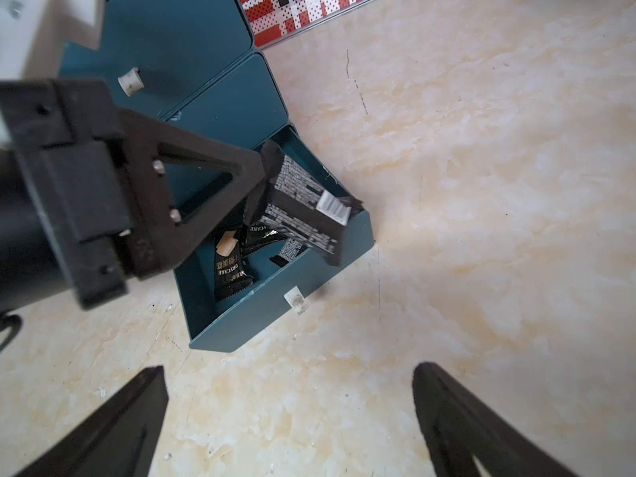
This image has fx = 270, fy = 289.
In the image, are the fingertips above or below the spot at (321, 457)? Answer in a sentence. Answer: The fingertips appear above the spot at (321, 457) in the image.
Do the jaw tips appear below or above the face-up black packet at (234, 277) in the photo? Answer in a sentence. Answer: In the photo, the jaw tips are below the face-up black packet at (234, 277).
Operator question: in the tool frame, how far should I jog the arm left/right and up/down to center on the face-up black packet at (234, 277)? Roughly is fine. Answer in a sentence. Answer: It's 2 inches left and 3 inches down.
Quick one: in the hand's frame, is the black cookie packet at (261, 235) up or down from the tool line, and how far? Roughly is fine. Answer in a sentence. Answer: It's 2 inches down.
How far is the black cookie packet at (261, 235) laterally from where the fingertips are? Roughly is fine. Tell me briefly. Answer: Should be 1 inch left.
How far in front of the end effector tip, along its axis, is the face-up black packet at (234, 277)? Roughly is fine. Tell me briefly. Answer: Roughly 7 inches ahead of the tips.
